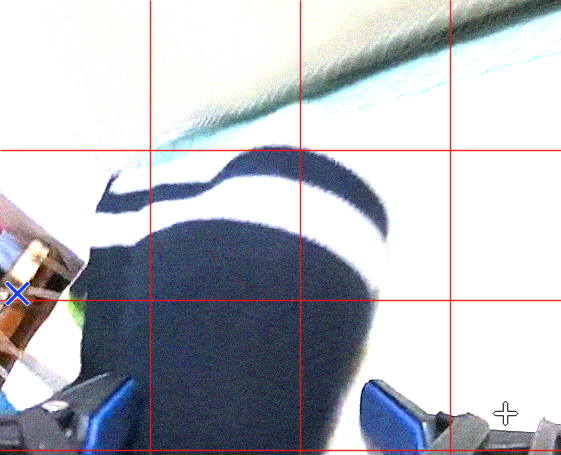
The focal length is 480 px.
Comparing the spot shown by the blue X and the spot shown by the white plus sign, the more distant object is the spot shown by the blue X.
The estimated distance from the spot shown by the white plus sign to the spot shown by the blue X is 76 cm.
